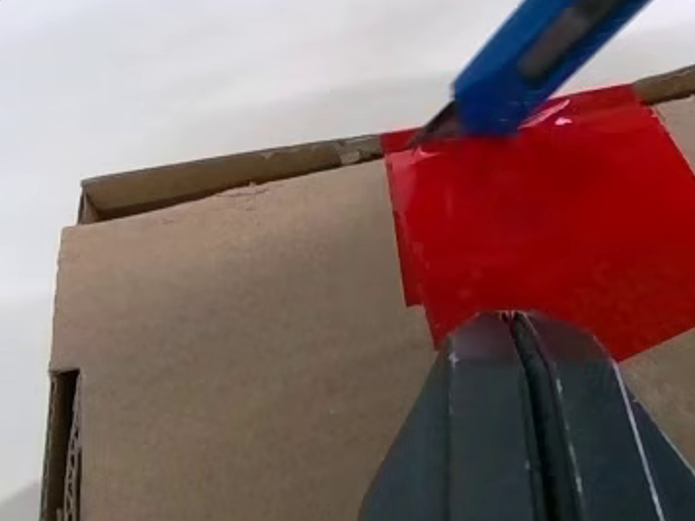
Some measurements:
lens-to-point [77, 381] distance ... 0.114 metres
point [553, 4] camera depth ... 0.124 metres
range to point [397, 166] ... 0.131 metres
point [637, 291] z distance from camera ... 0.110 metres
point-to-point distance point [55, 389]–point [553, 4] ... 0.096 metres
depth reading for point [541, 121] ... 0.135 metres
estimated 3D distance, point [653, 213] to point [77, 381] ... 0.091 metres
